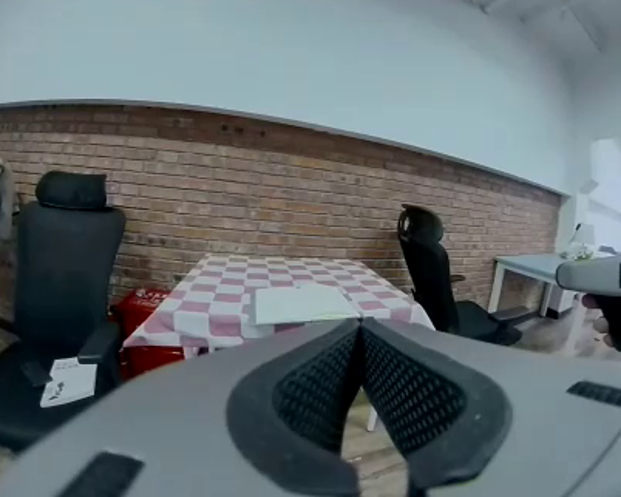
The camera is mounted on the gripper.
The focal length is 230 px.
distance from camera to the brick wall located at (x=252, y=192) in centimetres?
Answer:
about 113.8 centimetres
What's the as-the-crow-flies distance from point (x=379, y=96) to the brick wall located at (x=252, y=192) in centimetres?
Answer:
about 81.7 centimetres
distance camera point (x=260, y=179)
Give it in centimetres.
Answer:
about 112.9 centimetres
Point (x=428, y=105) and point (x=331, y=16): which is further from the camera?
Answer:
point (x=428, y=105)
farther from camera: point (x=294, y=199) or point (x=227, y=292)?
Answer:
point (x=294, y=199)
